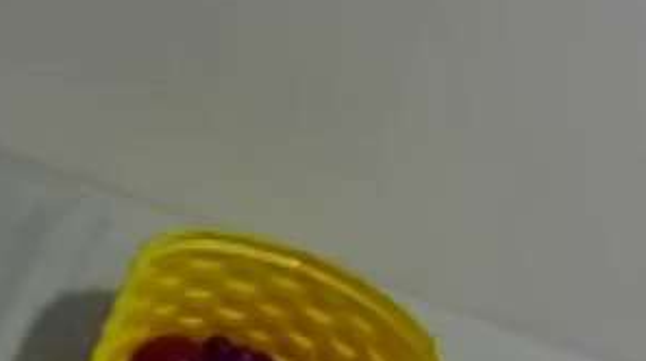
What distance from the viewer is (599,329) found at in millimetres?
739

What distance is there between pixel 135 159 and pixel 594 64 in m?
0.36

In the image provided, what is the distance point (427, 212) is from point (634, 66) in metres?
0.20

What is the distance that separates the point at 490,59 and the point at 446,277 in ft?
0.66

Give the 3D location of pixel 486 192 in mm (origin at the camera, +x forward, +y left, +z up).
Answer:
(667, -131, -8)

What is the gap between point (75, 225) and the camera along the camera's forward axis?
63.0 centimetres

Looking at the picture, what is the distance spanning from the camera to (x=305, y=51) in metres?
0.61

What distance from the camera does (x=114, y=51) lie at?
0.61 metres

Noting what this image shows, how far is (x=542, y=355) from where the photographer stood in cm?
73.6

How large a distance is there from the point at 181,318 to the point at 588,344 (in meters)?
0.41

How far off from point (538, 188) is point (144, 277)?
0.33m

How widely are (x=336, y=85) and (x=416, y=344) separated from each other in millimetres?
208

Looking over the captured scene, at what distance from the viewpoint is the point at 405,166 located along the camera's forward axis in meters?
0.66

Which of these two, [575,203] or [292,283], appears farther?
[575,203]

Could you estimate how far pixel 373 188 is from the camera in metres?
0.67

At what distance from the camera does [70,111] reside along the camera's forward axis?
640 mm

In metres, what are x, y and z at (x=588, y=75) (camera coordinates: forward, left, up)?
(0.607, -0.200, 0.081)

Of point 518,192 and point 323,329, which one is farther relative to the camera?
point 518,192

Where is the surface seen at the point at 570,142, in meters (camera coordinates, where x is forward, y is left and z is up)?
(0.639, -0.194, 0.032)

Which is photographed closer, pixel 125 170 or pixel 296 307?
pixel 296 307

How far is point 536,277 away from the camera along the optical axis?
0.71 m
